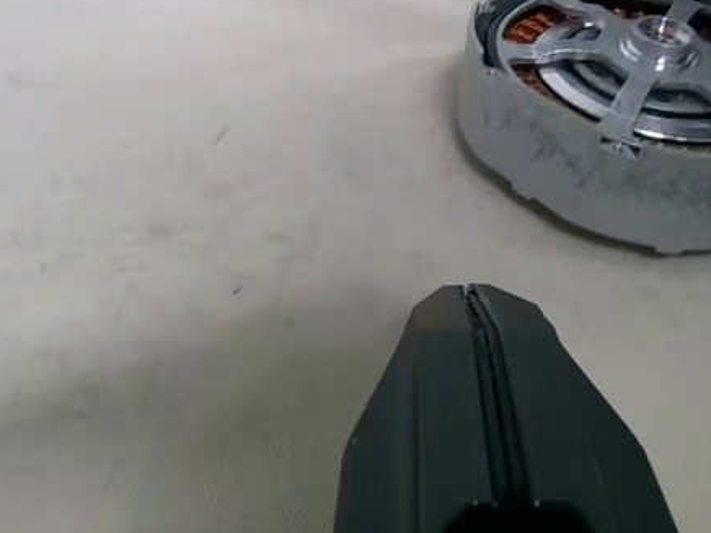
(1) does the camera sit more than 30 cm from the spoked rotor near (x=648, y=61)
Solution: No.
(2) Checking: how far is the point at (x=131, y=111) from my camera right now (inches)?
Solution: 6.8 in.
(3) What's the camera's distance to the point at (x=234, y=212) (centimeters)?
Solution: 14.7 cm.
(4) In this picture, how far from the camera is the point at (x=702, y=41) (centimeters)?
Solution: 15.1 cm.
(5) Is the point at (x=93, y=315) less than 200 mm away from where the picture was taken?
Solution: Yes.
